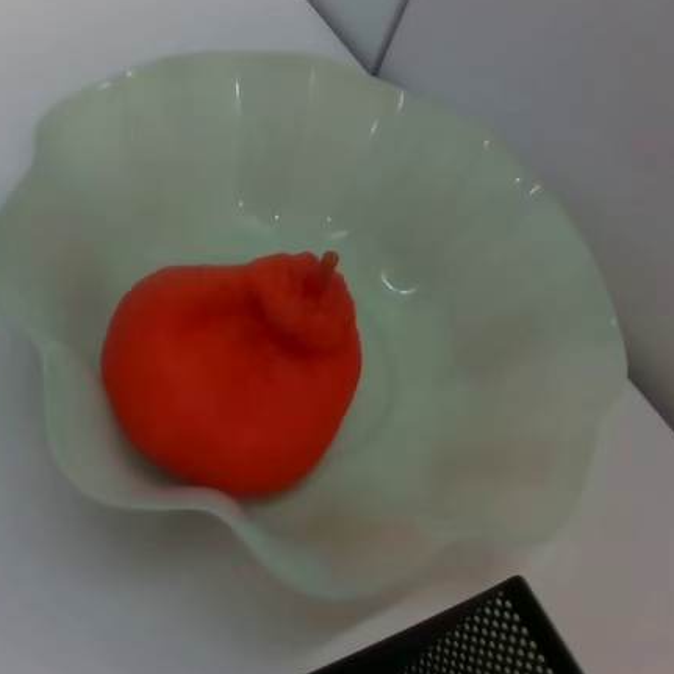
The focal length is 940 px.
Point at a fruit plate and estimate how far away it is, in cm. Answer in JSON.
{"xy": [202, 158], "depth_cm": 37.5}
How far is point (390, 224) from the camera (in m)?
0.395
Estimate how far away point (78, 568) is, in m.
0.305
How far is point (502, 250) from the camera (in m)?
0.368
